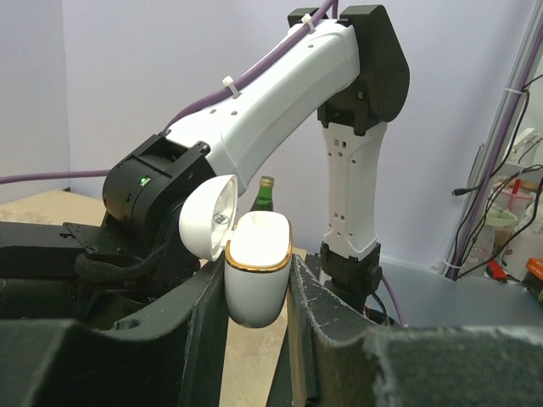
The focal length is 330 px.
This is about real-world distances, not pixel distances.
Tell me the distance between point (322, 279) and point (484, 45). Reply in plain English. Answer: The distance from point (322, 279) to point (484, 45) is 559 millimeters.
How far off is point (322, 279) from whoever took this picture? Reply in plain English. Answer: The estimated depth of point (322, 279) from the camera is 670 millimeters.
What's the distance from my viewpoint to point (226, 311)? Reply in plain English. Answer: Point (226, 311) appears at a camera distance of 117 millimeters.
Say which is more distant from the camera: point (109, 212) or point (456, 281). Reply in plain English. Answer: Checking point (109, 212) against point (456, 281), the farther from the camera turns out to be point (456, 281).
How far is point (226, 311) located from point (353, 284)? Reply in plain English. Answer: Straight-line distance, point (226, 311) to point (353, 284): 396 millimeters.
